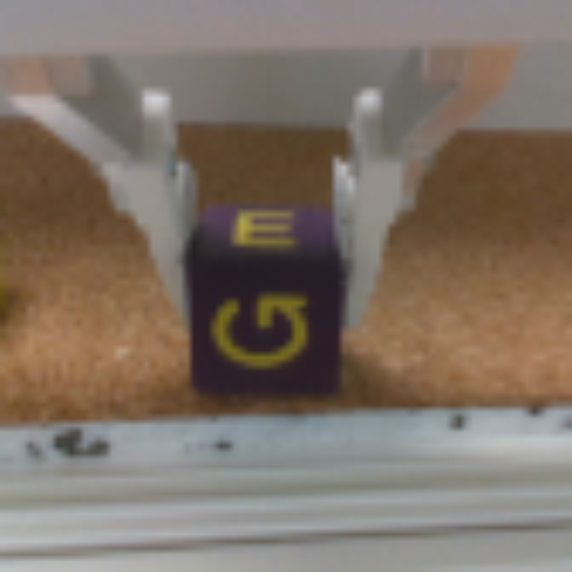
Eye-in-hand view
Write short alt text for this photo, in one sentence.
A pale two-fingered gripper around a dark purple block with yellow letters on a speckled brown surface.
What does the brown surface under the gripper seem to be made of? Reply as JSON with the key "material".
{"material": "cork"}
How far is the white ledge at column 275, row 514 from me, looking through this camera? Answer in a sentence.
Relative to the camera, the white ledge at column 275, row 514 sits at a depth of 0.170 meters.
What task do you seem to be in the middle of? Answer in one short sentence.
I seem to be grasping or placing a lettered block on the brown surface.
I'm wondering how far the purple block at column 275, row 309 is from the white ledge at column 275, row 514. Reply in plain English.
Straight-line distance, the white ledge at column 275, row 514 to the purple block at column 275, row 309: 0.048 meters.
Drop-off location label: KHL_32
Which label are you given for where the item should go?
KHL_32
